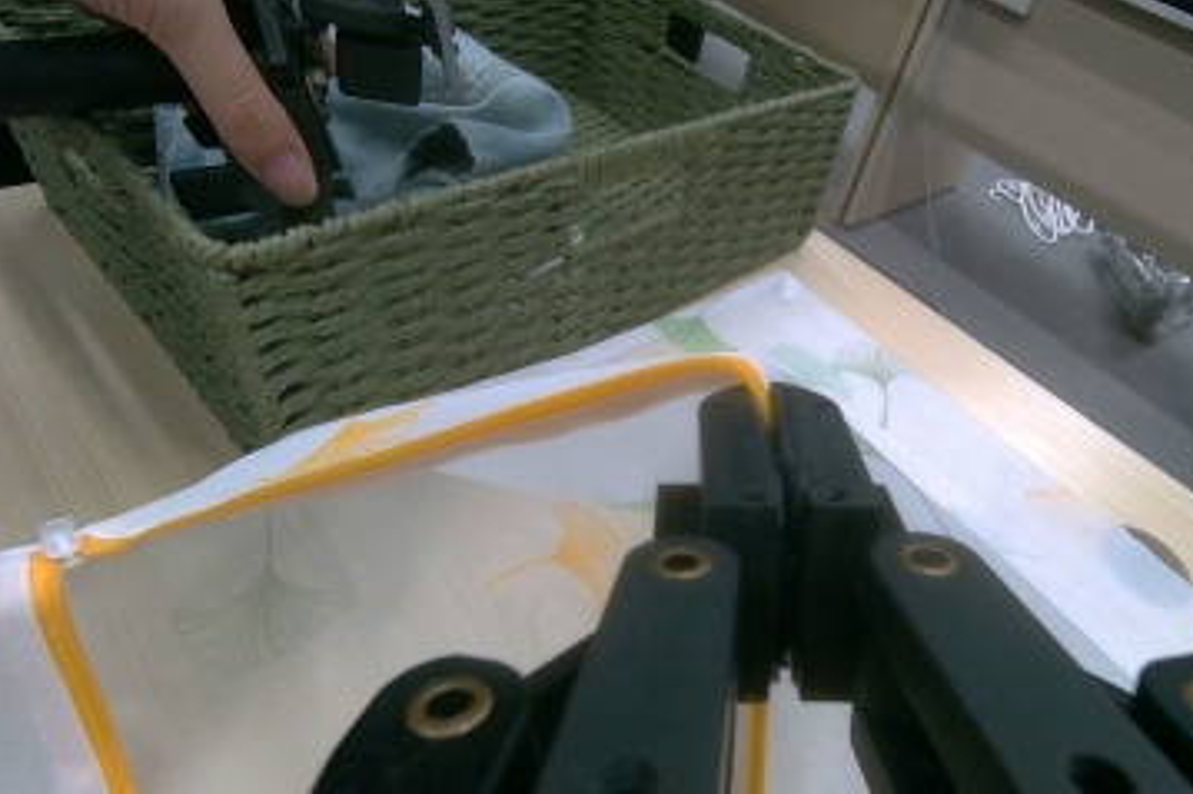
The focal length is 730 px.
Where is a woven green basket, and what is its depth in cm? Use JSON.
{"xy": [333, 320], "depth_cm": 25.9}
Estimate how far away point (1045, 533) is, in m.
0.37
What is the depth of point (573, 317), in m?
0.37
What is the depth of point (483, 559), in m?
0.29
